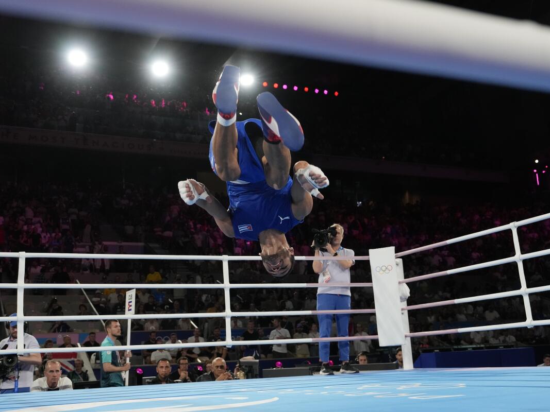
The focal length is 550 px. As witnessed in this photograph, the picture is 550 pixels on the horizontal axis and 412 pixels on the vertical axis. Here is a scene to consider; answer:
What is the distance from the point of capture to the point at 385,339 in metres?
4.84

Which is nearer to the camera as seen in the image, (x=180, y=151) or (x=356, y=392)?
(x=356, y=392)

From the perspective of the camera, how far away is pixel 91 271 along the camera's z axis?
10.6 meters

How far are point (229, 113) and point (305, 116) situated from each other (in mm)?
14218

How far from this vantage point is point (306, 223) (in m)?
14.6

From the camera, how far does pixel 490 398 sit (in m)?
2.09

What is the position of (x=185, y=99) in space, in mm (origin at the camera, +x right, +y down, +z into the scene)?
(-2445, -2932, 15084)

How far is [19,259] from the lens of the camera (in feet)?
12.9

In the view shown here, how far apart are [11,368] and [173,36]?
14.9 ft

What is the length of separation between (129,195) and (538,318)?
9893 mm

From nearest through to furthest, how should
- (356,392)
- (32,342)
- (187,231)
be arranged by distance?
(356,392)
(32,342)
(187,231)

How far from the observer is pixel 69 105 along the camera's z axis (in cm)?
1368

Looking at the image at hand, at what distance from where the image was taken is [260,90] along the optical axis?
14946 mm

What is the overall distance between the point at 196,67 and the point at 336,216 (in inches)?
212

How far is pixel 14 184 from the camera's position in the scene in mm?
12921

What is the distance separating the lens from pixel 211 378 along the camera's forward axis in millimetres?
5963

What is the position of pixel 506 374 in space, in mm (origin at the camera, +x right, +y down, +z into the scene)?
(1418, 1034, 3366)

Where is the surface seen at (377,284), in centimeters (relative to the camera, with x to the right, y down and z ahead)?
(92, 70, 496)

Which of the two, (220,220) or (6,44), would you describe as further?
(6,44)

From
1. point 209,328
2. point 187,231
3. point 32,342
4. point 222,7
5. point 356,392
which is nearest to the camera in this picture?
point 222,7

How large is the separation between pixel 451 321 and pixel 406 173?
6518mm

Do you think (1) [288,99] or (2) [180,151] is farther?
(1) [288,99]

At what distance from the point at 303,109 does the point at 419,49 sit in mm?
17066
